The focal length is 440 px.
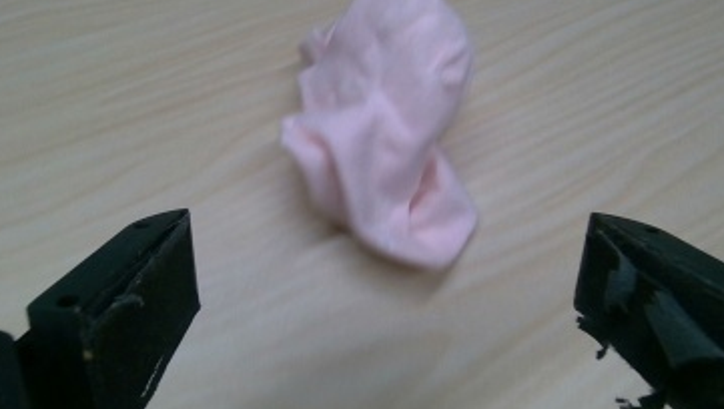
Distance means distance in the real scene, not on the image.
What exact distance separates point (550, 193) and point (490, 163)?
0.102ft

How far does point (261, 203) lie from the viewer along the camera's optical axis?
0.674 feet

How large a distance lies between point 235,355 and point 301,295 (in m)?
0.035

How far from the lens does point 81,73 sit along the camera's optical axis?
0.243 meters

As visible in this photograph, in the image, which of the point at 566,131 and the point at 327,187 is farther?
the point at 566,131

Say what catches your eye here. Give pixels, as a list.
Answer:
- cloth (384,123)

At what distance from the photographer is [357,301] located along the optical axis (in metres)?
0.180

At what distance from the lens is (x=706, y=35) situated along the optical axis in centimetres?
27.1

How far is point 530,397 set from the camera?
163 millimetres

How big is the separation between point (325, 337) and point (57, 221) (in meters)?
0.137

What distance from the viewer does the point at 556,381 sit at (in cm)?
16.6

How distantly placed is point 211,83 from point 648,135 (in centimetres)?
23.5

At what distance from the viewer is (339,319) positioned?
176 mm

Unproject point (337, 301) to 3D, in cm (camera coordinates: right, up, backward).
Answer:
(-1.0, -4.0, -18.0)

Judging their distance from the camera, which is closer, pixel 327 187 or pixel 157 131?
pixel 327 187

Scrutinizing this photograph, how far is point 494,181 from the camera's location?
0.211 meters

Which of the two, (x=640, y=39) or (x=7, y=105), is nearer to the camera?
(x=7, y=105)

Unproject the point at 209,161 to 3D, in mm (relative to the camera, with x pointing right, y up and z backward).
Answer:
(-76, 22, -215)
